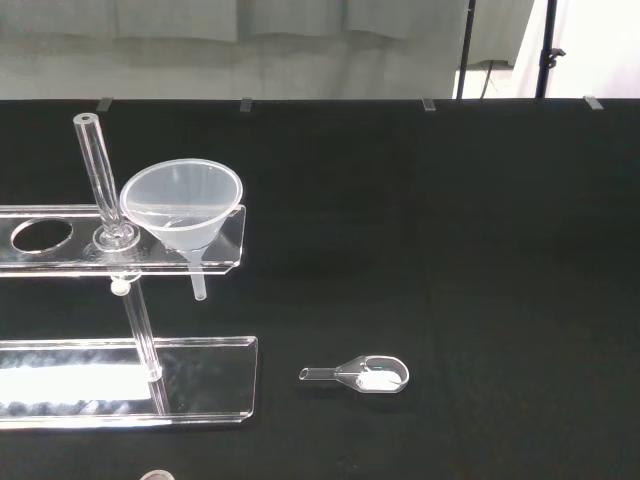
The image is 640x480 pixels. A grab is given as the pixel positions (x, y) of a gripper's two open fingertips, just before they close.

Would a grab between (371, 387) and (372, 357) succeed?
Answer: Yes

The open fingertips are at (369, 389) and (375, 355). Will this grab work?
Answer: Yes

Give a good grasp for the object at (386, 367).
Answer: [[361, 399], [380, 346]]

